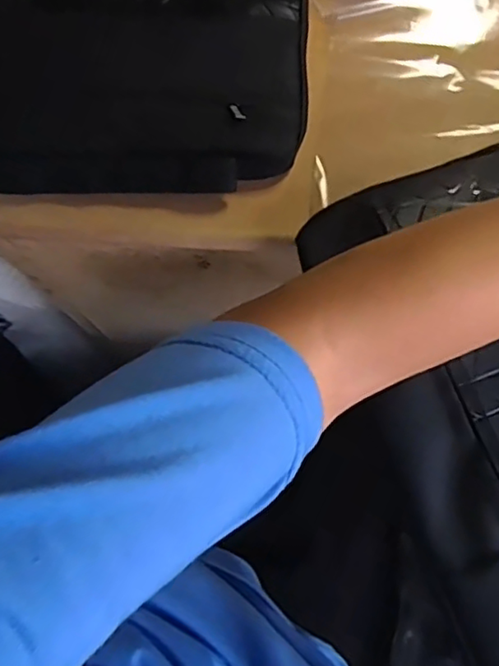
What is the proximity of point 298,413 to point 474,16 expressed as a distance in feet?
1.276

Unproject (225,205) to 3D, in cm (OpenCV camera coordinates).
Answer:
(-1.6, -8.9, 40.8)

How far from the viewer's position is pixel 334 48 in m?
0.435

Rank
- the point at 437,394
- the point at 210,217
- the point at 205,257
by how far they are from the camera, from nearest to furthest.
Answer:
the point at 437,394
the point at 210,217
the point at 205,257

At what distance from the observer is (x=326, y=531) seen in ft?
1.733

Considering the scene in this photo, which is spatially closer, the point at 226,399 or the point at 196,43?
the point at 226,399

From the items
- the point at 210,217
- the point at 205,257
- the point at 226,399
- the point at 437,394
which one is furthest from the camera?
the point at 205,257

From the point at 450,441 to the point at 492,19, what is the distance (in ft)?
1.104

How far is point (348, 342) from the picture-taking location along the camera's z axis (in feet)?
0.779

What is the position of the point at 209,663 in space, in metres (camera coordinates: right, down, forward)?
(-0.024, 0.211, 0.439)

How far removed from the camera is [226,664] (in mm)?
444

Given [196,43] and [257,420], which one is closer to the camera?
[257,420]

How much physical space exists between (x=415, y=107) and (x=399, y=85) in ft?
0.074

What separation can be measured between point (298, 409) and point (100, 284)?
0.398 m

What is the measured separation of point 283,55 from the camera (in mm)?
428

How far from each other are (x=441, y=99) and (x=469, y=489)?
0.274m

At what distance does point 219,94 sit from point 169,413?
0.273m

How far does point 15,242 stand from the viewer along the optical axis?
0.483 meters

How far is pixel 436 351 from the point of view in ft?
0.846

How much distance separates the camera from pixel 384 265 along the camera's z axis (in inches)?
10.00

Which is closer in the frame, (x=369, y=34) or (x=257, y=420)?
(x=257, y=420)

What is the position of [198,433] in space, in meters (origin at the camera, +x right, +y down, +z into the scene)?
(-0.016, 0.032, 0.210)

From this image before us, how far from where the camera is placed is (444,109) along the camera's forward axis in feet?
1.370
